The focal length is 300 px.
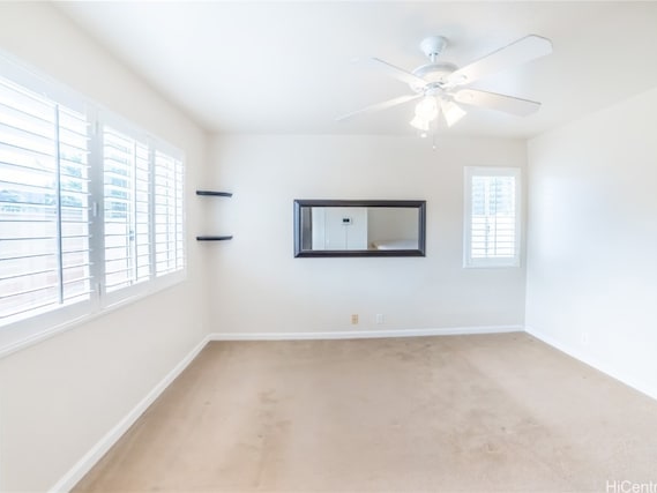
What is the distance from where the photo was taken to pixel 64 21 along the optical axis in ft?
5.21

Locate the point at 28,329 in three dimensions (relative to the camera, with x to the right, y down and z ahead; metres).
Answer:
(-1.33, 0.37, 1.34)

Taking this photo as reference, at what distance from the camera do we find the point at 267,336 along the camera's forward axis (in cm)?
370

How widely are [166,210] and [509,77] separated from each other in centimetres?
291

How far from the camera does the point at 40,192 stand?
1.38 meters

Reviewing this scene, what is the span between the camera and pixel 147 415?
7.29 feet

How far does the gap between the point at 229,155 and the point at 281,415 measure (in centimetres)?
283

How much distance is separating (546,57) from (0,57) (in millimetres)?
2856

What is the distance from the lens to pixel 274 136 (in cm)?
359

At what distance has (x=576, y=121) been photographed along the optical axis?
10.1ft

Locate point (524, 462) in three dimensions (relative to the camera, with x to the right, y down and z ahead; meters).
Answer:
(1.15, 1.27, 1.74)

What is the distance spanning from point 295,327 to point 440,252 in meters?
2.06

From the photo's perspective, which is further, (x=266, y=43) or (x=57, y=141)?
(x=266, y=43)

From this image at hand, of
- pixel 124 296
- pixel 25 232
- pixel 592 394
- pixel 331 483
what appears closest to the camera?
pixel 25 232

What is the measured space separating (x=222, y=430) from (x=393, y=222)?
2731 mm

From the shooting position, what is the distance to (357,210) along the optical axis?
3.66m

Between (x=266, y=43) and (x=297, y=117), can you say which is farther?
(x=297, y=117)

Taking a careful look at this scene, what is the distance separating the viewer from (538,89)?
236 centimetres

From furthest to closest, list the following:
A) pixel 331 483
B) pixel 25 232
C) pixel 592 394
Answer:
pixel 592 394 > pixel 331 483 > pixel 25 232

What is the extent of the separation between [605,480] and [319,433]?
162 cm

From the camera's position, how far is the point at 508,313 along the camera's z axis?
3.90m

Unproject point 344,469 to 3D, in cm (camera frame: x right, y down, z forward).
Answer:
(9, 128, 172)

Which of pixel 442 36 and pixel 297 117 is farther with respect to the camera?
pixel 297 117
